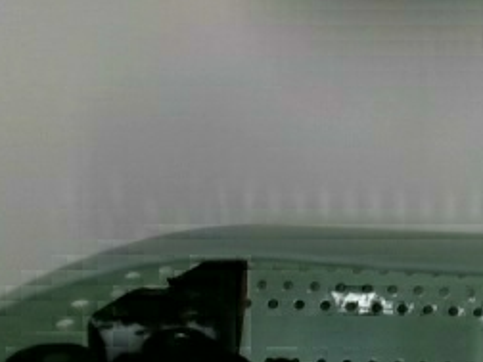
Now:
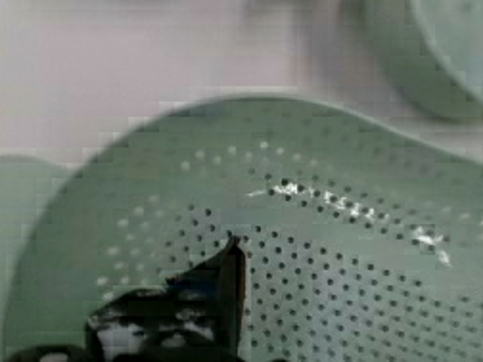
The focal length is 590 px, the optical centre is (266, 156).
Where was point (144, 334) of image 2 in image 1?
on the gripper
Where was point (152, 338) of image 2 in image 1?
on the gripper
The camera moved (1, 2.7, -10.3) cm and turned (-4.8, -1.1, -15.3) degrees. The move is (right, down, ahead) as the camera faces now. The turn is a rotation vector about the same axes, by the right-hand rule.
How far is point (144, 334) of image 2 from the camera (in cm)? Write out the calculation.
Same point in image 1: it moves with the camera, so can't triangulate
Depth by eye: about 10.3 cm
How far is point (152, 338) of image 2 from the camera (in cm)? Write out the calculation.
Same point in image 1: it moves with the camera, so can't triangulate
Depth by eye: about 10.2 cm
